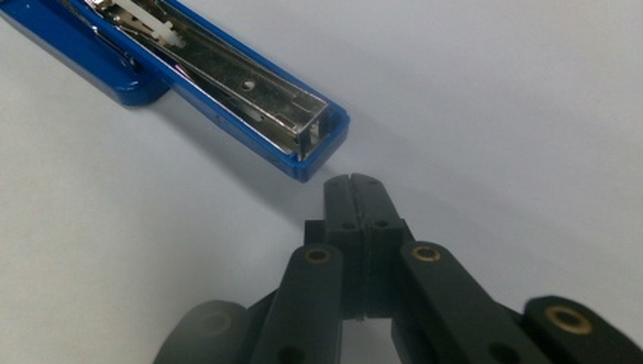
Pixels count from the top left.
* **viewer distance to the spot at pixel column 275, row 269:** 0.11m.
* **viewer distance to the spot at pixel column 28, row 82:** 0.14m.
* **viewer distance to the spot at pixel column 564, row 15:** 0.16m.
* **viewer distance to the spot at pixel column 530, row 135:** 0.13m.
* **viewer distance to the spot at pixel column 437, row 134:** 0.13m.
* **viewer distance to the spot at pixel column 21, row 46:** 0.15m.
